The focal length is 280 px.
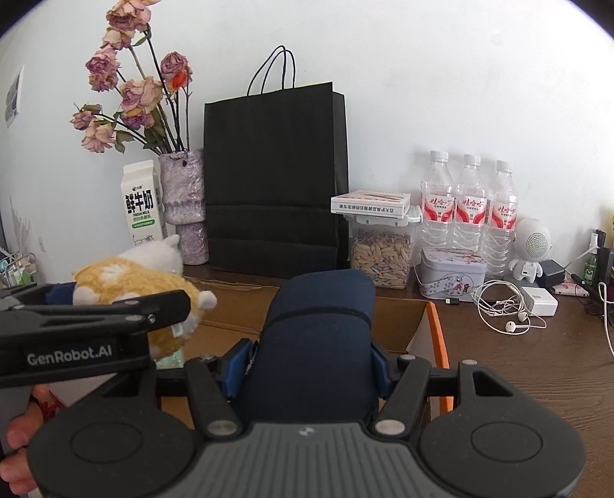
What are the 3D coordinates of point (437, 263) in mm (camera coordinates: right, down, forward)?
(193, -19, 394)

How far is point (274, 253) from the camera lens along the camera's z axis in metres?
0.493

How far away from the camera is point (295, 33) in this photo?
0.414 m

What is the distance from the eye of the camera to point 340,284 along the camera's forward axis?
0.149 metres

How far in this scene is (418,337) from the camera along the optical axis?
0.270 meters

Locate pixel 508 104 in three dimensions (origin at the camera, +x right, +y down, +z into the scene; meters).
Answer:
(0.369, -0.319, 0.354)

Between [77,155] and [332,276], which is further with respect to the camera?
[77,155]

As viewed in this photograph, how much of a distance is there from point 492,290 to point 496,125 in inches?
11.98

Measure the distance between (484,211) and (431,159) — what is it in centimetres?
12.7

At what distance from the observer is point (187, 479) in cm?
3.8

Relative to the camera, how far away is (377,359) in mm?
108

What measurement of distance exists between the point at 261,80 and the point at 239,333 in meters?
0.483

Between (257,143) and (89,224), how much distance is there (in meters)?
0.818

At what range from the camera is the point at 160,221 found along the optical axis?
1.695ft

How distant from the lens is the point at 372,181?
50.5 centimetres

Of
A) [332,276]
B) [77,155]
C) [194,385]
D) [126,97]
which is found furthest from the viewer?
[77,155]

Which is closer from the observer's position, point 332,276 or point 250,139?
point 332,276

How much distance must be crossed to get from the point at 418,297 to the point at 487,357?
6.32 inches

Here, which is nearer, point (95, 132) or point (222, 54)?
point (95, 132)

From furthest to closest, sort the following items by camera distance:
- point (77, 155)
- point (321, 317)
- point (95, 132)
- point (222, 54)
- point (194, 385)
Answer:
1. point (77, 155)
2. point (222, 54)
3. point (95, 132)
4. point (321, 317)
5. point (194, 385)

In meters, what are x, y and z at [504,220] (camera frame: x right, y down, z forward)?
(0.341, -0.098, 0.403)

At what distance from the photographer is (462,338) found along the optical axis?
31.7 cm

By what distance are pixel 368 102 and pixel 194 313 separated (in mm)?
477
